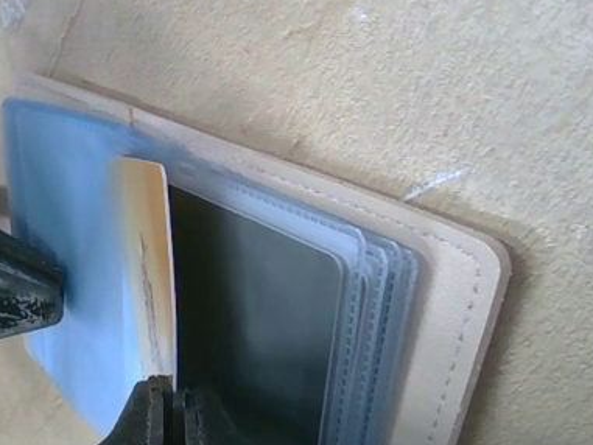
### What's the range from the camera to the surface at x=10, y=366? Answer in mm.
Roughly 260 millimetres.

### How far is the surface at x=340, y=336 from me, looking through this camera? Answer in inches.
That's 5.5 inches.

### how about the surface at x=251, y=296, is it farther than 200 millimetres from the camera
nope

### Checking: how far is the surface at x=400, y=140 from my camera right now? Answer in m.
0.127 metres or so.

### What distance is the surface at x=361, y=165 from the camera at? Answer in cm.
About 13.3 centimetres.

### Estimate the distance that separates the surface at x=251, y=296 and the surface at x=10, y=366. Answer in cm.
roughly 15.4 centimetres

